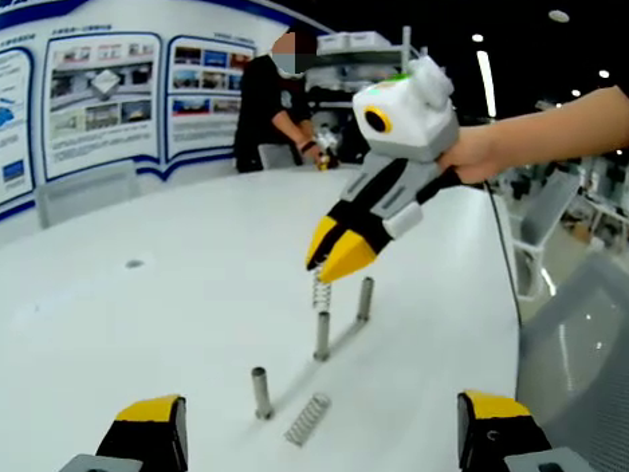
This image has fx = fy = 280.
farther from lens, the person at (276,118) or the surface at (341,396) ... the person at (276,118)
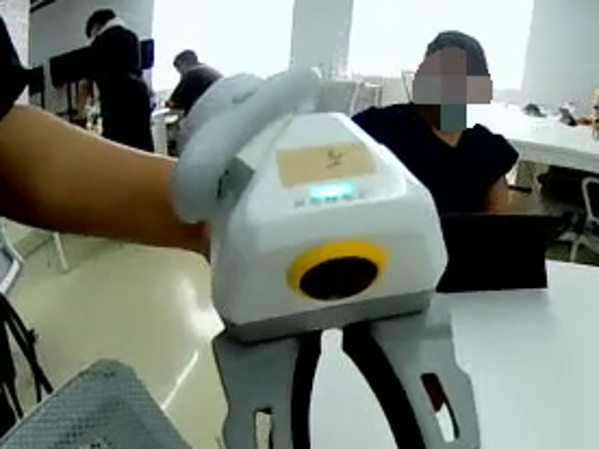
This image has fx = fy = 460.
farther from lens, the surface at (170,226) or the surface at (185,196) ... the surface at (170,226)
